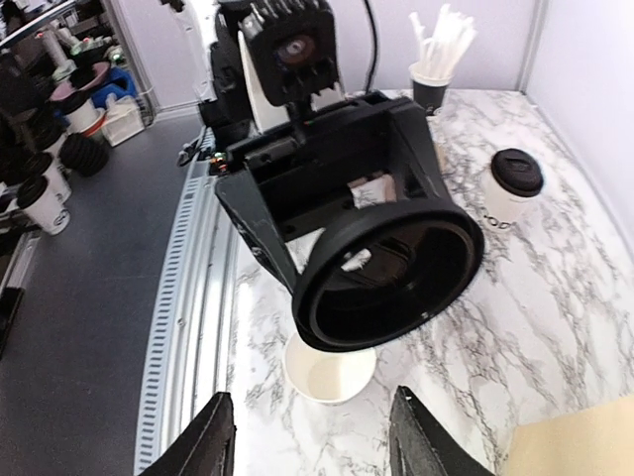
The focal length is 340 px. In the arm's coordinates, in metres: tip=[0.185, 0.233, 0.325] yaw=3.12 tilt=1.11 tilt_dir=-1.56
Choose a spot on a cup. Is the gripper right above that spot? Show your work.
Cup: at (513, 178)
Going straight down, the gripper lands at: (333, 446)
Offset right in the image ≈ 0.269 m
Offset up in the image ≈ 0.292 m
Image right, in the arm's axes = (cos(yaw), sin(yaw)) = (cos(3.12), sin(3.12)) = (-1.000, 0.022)
Image up, in the arm's axes = (-sin(yaw), cos(yaw)) = (-0.022, -1.000)
Move = offset right · image right + offset up · image up = 0.269 · (-1.000, 0.022) + 0.292 · (-0.022, -1.000) = (-0.275, -0.286) m
Goal = tip + move = (0.185, 0.233) + (-0.275, -0.286) = (-0.090, -0.053) m
Length of the move = √((-0.275)² + (-0.286)²) = 0.397 m
Lined up (within 0.02 m)? 0.397 ≥ 0.02, so no
